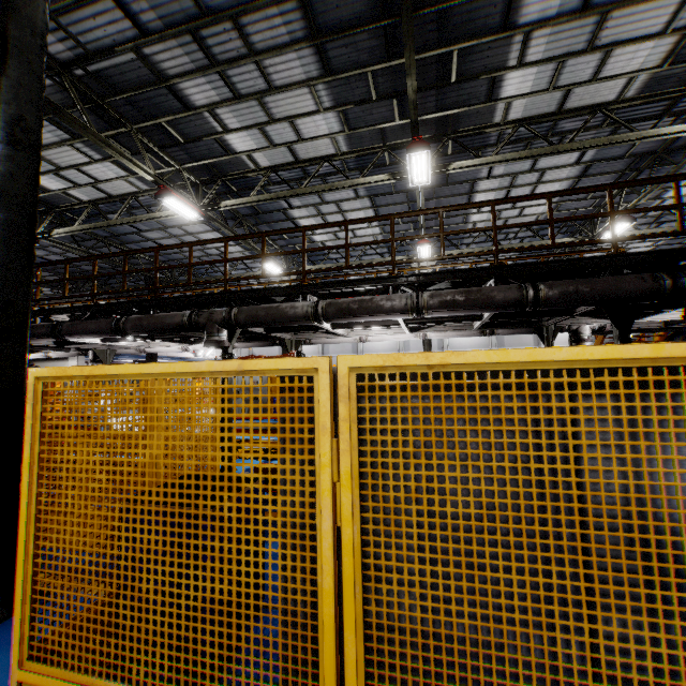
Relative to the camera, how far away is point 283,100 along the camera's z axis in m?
8.78

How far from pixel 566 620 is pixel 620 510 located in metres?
0.54

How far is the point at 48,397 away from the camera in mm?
2131

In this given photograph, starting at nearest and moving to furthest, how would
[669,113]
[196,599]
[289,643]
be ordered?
[289,643] → [196,599] → [669,113]

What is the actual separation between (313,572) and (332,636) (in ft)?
0.87

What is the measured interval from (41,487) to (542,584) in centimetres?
287

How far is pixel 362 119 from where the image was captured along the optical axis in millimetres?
9523

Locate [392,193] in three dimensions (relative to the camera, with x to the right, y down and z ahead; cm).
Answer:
(194, -582, 1334)

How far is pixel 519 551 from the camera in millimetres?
1429

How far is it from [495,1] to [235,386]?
8.97 m

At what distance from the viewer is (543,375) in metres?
1.55

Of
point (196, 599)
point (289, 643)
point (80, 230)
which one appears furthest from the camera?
point (80, 230)

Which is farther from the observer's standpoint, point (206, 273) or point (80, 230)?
point (206, 273)

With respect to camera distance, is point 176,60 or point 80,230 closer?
point 176,60

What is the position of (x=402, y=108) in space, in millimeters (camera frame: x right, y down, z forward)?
(1591, -6263, 9172)

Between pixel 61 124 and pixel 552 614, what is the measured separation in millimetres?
13753

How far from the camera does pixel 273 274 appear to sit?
25.8 feet

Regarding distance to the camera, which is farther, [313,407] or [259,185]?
[259,185]

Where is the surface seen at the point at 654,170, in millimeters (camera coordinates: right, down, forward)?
(11263, -6223, 12406)

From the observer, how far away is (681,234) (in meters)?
5.98

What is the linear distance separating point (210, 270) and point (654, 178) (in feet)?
71.8

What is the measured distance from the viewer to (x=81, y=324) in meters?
8.52

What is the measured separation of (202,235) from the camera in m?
17.0
